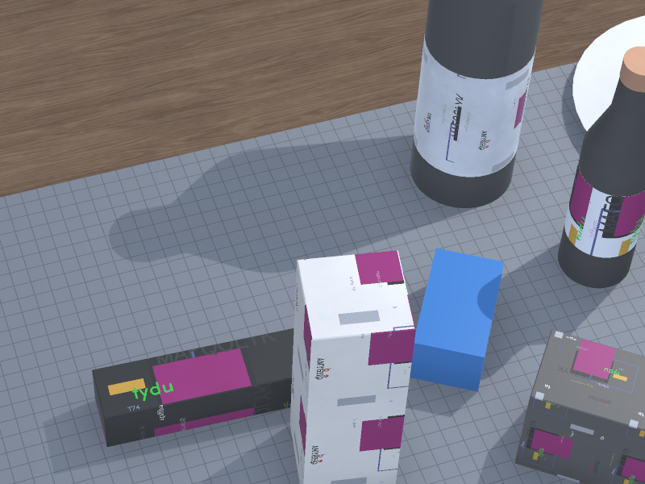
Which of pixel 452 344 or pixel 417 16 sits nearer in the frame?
pixel 452 344

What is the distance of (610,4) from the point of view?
286.8 centimetres

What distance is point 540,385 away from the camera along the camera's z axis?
1.261m

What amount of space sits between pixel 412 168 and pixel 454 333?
0.203 metres

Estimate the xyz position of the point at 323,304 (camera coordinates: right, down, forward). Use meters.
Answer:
(0.001, 0.041, 1.158)

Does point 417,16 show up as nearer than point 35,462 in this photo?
No

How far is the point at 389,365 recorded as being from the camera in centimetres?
117.7

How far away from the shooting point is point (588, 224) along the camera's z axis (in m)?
1.379

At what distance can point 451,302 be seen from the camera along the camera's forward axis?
4.462 ft

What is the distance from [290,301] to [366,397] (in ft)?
0.740

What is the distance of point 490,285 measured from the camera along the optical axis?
1372 millimetres

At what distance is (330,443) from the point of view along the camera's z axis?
1.241 meters

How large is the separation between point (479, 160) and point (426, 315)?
0.510 feet

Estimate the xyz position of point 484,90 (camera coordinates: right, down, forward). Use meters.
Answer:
(0.126, -0.118, 1.371)

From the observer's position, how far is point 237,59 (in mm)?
2757

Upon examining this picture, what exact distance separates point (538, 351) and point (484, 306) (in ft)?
0.219

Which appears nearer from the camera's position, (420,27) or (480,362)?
(480,362)
